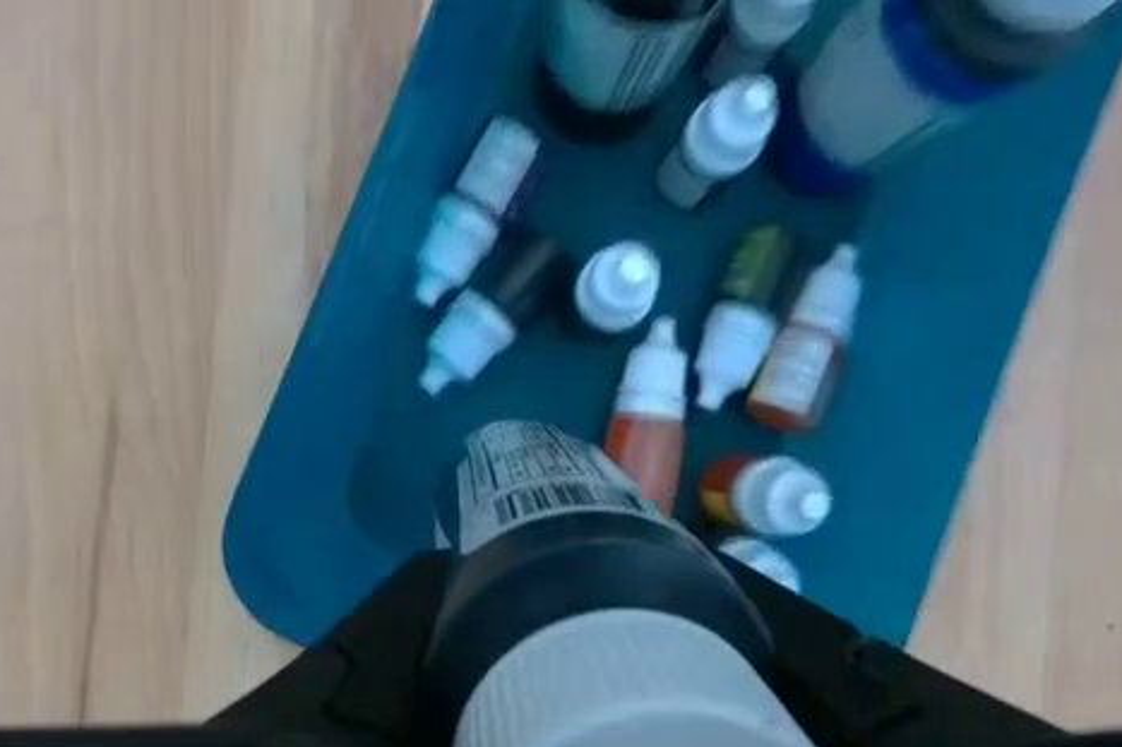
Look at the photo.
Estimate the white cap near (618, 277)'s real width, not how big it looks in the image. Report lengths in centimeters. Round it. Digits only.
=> 2
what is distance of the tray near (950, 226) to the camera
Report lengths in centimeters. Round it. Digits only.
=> 22
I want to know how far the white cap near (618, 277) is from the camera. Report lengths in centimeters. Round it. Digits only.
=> 19
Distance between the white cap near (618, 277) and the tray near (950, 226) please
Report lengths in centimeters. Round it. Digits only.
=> 10
